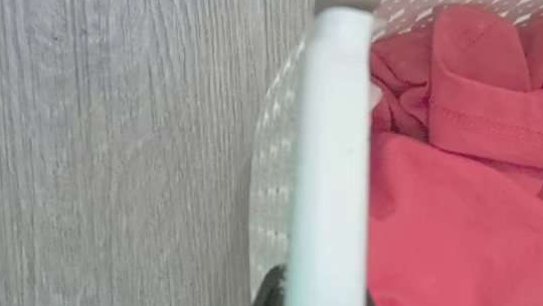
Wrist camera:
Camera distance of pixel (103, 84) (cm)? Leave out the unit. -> 22.4
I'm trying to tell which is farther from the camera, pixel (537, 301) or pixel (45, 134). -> pixel (45, 134)
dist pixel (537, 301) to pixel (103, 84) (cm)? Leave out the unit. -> 19.8
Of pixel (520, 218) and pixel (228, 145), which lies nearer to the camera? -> pixel (520, 218)
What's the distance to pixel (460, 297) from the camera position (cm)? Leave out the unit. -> 16.9
